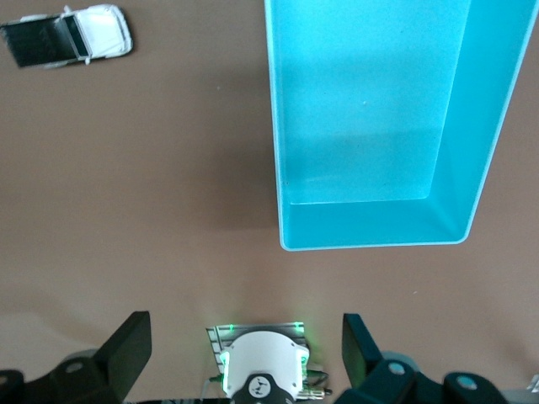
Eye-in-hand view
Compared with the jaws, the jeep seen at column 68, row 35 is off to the left.
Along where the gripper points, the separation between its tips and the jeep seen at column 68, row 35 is 22.6 cm.
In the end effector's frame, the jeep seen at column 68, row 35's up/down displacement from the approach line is 22.3 cm up.
